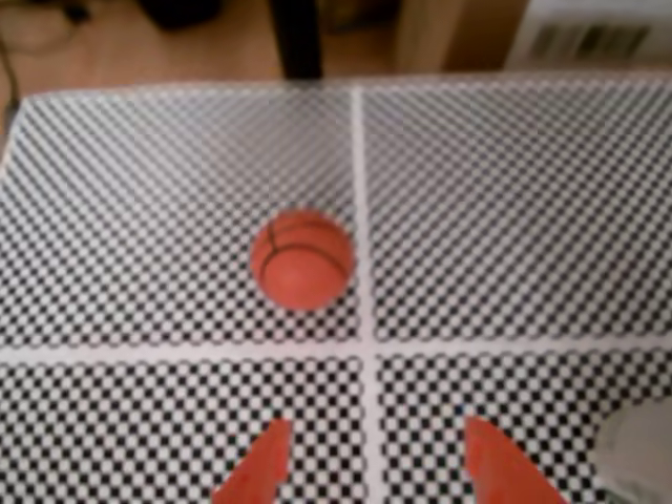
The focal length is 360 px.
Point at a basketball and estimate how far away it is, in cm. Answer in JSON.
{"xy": [303, 257], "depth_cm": 18.6}
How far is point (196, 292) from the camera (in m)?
0.240
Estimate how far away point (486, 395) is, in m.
0.218
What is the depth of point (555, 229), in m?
0.250
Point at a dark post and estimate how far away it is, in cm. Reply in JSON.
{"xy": [297, 37], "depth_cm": 26.2}
